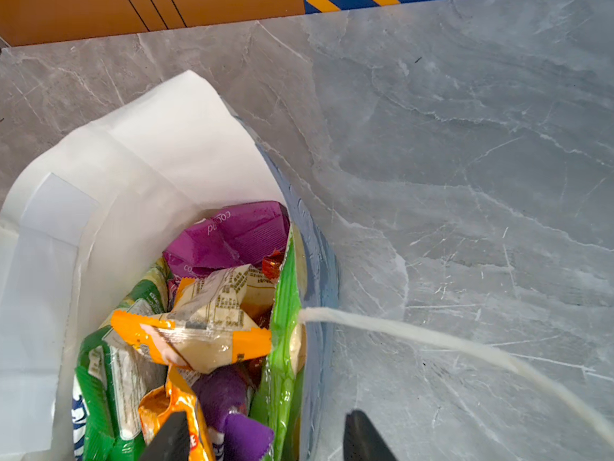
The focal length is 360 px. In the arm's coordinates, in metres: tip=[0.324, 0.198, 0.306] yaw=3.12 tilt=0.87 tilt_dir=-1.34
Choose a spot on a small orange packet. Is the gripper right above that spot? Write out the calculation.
Small orange packet: at (171, 397)
Spot straight below the gripper: (309, 404)
Error right in the picture ≈ -0.059 m
Error up in the picture ≈ 0.004 m
Picture right, in the arm's axes = (cos(yaw), sin(yaw)) = (cos(3.12), sin(3.12)) = (-1.000, 0.022)
Picture up, in the arm's axes = (-sin(yaw), cos(yaw)) = (-0.022, -1.000)
Move = error right × picture right + error up × picture up = -0.059 × (-1.000, 0.022) + 0.004 × (-0.022, -1.000) = (0.059, -0.005) m
New position = tip + move = (0.324, 0.198) + (0.059, -0.005) = (0.383, 0.193) m
Distance to move = √(0.059² + (-0.005)²) = 0.059 m
Lined up (within 0.02 m)? 0.059 ≥ 0.02, so no
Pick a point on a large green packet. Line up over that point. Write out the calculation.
Large green packet: at (114, 377)
Spot straight below the gripper: (309, 404)
Error right in the picture ≈ -0.095 m
Error up in the picture ≈ 0.012 m
Picture right, in the arm's axes = (cos(yaw), sin(yaw)) = (cos(3.12), sin(3.12)) = (-1.000, 0.022)
Picture up, in the arm's axes = (-sin(yaw), cos(yaw)) = (-0.022, -1.000)
Move = error right × picture right + error up × picture up = -0.095 × (-1.000, 0.022) + 0.012 × (-0.022, -1.000) = (0.095, -0.014) m
New position = tip + move = (0.324, 0.198) + (0.095, -0.014) = (0.419, 0.184) m
Distance to move = √(0.095² + (-0.014)²) = 0.096 m
Lined up before moving (within 0.02 m)? 0.096 ≥ 0.02, so no
